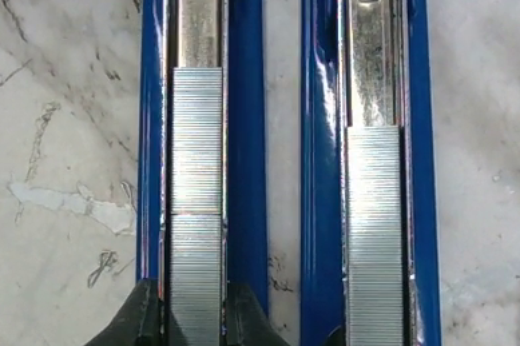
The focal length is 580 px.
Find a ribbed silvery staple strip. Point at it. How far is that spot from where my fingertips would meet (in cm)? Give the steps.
Where the fingertips would meet: pixel (200, 293), depth ≈ 14.9 cm
Ribbed silvery staple strip: pixel (373, 189), depth ≈ 13.0 cm
Ahead = object depth − fingertip depth = 13.0 − 14.9 = -1.9 cm
Right of the fingertips ≈ 3.9 cm
Down from the fingertips ≈ -2.6 cm
Total distance = √(ahead² + right² + down²) = √((-1.9)² + 3.9² + (-2.6)²) = 5.1 cm
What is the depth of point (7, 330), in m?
0.177
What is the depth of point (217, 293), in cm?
13.2
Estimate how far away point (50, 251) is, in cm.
17.5
